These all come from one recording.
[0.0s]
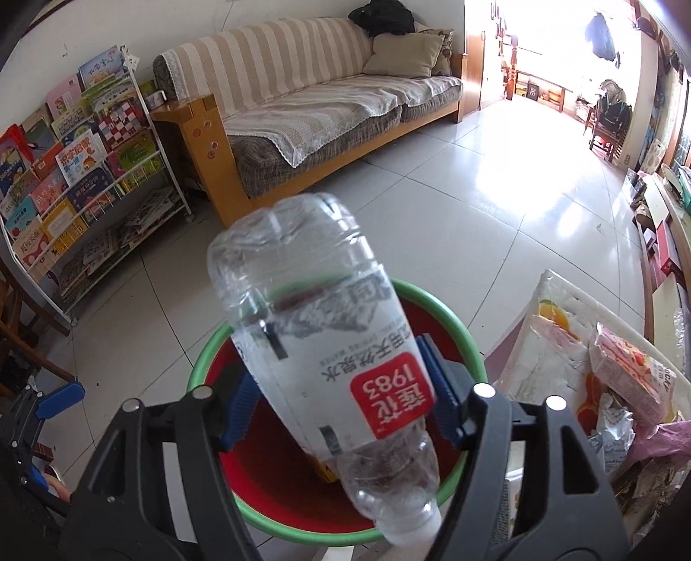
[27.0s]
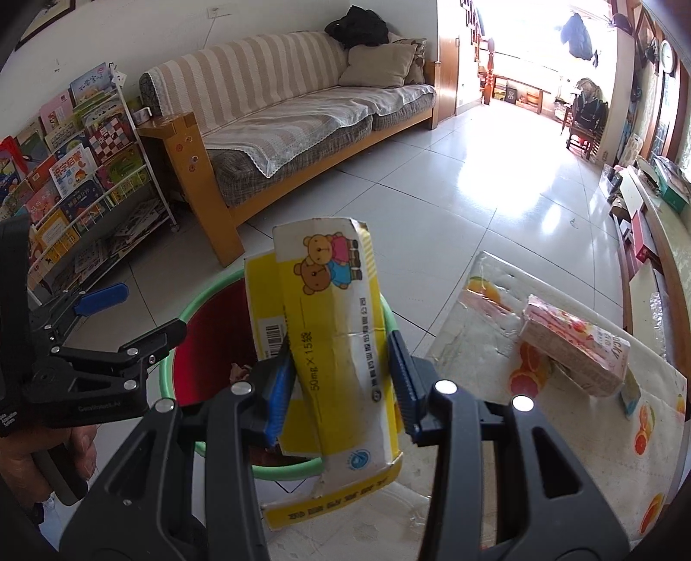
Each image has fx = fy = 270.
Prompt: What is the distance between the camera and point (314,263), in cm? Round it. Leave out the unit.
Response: 9

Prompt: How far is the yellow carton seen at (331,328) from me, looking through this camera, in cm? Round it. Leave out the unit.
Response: 9

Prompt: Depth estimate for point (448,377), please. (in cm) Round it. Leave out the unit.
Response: 23

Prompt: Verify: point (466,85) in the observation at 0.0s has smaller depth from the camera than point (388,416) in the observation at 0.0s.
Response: No

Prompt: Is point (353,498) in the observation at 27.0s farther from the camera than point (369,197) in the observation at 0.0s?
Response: No

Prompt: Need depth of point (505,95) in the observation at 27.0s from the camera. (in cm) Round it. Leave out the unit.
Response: 300

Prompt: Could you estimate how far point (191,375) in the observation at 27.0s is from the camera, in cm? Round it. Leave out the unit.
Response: 25

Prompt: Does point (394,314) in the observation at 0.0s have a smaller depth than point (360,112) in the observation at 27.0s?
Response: Yes

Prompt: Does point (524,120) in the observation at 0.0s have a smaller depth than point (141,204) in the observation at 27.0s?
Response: No

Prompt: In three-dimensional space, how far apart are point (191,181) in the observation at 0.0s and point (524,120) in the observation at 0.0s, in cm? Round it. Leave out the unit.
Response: 293

